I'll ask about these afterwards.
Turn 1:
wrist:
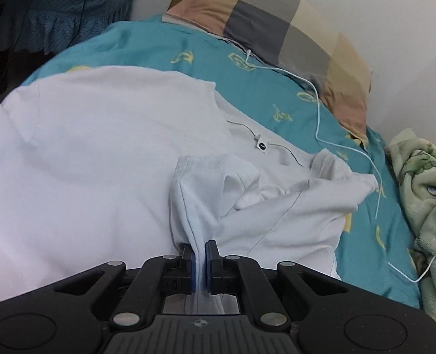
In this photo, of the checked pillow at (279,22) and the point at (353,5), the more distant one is the point at (353,5).
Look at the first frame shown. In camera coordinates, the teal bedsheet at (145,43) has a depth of 361 mm.
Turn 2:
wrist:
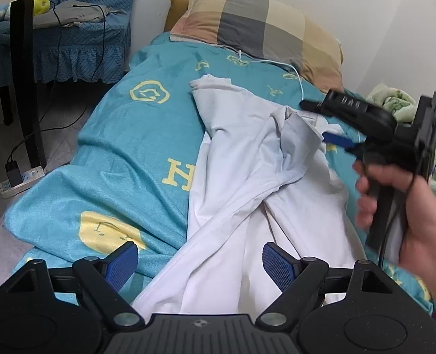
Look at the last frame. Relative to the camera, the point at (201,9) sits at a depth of 786 mm.
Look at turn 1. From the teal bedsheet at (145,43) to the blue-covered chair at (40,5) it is 440 mm.
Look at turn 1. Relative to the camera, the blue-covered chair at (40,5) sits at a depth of 430 mm.
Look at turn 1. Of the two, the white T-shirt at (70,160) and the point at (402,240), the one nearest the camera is the white T-shirt at (70,160).
